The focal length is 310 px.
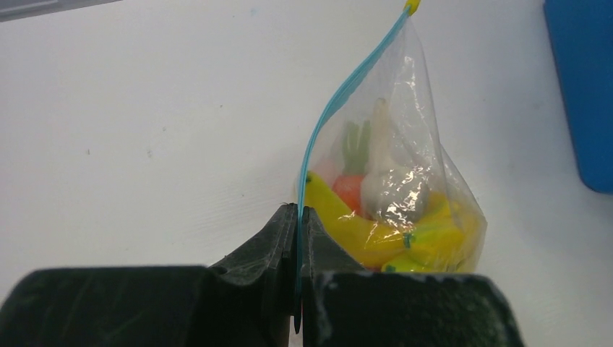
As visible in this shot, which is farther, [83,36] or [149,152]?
[83,36]

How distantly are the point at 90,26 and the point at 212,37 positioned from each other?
0.577 ft

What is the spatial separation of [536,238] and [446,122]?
0.565ft

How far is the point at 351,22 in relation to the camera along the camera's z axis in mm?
464

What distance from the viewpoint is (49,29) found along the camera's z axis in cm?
44.0

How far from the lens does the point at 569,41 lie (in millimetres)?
413

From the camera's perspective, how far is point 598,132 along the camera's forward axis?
356 mm

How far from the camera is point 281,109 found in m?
0.406

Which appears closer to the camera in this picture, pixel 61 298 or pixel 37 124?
pixel 61 298

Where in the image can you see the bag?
(405, 170)

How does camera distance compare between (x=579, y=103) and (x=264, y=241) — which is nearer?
(x=264, y=241)

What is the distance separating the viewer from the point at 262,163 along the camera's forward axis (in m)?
0.377

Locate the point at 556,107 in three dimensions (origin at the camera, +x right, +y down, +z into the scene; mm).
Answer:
(335, -95, 423)

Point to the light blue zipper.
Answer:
(338, 100)

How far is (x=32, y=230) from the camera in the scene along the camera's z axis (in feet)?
1.108

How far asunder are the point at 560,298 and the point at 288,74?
41.3 cm

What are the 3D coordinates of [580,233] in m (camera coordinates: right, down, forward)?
(0.312, 0.066, 0.359)

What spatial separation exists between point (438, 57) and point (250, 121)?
0.283 metres

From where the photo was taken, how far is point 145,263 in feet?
1.083
